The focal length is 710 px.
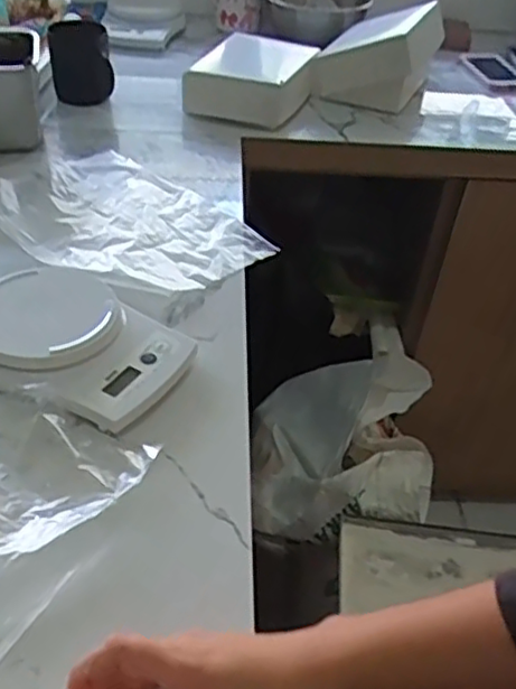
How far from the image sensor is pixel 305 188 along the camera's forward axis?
123.1cm

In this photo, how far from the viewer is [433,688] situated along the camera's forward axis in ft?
1.202

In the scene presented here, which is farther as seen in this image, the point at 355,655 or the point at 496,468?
the point at 496,468

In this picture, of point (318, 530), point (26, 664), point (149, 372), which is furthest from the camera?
point (318, 530)

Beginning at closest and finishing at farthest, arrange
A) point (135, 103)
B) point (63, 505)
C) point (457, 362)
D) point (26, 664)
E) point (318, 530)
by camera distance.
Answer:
point (26, 664) < point (63, 505) < point (318, 530) < point (135, 103) < point (457, 362)

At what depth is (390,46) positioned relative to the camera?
103.9 centimetres

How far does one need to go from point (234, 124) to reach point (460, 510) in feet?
3.143

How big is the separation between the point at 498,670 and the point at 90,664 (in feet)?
0.694

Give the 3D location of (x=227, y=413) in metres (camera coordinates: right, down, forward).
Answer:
(-0.025, 0.057, 0.575)

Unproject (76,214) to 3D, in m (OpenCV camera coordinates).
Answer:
(-0.199, -0.141, 0.790)

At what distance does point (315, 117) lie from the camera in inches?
41.62

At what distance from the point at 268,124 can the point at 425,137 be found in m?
0.237

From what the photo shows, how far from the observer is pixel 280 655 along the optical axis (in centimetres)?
37.0

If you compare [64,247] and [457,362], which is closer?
[64,247]

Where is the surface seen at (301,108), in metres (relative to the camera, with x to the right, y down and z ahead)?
(0.063, -0.341, 1.069)

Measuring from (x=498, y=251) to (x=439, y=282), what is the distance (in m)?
0.127

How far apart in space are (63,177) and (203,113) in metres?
0.246

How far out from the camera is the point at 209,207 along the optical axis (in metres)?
0.824

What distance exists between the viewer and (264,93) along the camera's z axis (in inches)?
38.43

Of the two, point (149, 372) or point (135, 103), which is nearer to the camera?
point (149, 372)

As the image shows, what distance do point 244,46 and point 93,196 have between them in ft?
1.623

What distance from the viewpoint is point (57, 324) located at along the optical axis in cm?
60.5

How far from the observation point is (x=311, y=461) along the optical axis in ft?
3.390
